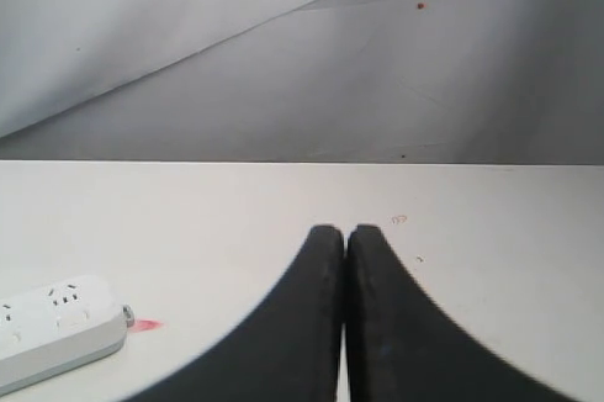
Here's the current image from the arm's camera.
How much does the wrist need to advance for the fingertips to be even with the power strip? (Unit: centimetres) Leave out the unit.

21.8

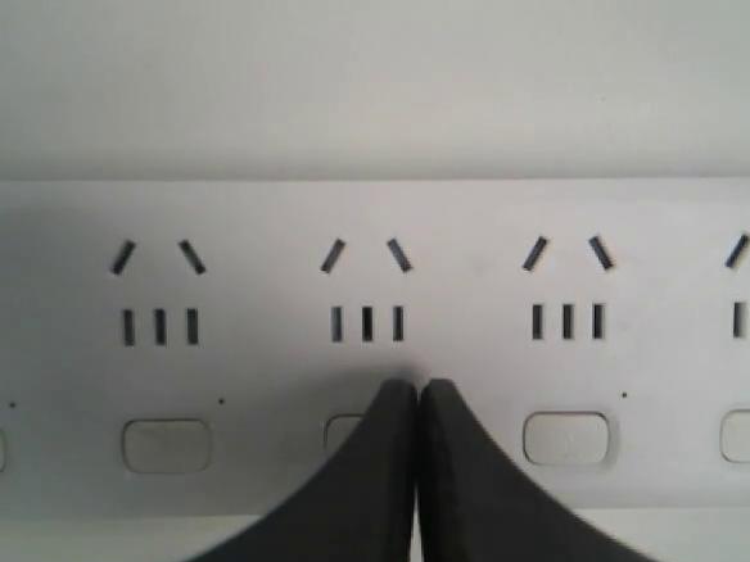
How much does the wrist need to advance for the fingertips to be even with the power strip? (Unit: centimetres) Leave out the unit.

2.4

